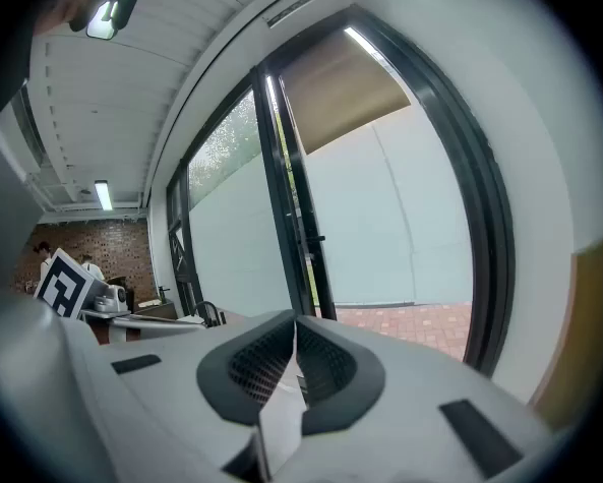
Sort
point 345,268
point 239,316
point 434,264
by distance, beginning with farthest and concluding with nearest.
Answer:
point 239,316
point 345,268
point 434,264

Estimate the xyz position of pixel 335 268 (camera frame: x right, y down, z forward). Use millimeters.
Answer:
(168, 138, 749)

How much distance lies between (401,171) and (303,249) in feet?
1.872

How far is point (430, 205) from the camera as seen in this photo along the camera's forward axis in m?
0.494

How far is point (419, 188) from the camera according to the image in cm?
51.0

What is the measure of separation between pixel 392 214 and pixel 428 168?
0.247 metres

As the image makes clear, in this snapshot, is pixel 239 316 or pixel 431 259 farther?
pixel 239 316

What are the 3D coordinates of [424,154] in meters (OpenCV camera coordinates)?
(0.509, -0.352, 0.474)

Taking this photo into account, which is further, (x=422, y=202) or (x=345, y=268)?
(x=345, y=268)

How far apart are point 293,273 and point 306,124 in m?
0.830

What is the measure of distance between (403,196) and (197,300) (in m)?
2.183

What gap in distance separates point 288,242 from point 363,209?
15.22 inches

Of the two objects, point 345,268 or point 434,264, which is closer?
point 434,264

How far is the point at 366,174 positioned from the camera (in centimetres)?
62.0

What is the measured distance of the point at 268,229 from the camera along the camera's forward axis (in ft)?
2.840

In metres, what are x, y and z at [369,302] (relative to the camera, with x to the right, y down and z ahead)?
(0.325, 0.292, 0.670)

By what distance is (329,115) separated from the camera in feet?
2.162

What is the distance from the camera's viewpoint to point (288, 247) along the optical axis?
750 mm

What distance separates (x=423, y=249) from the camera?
20.77 inches

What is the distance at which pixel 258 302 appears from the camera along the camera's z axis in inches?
39.18

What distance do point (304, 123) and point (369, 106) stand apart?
1.217 ft

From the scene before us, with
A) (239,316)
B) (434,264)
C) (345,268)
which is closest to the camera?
(434,264)

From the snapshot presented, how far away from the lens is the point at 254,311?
103.5 cm
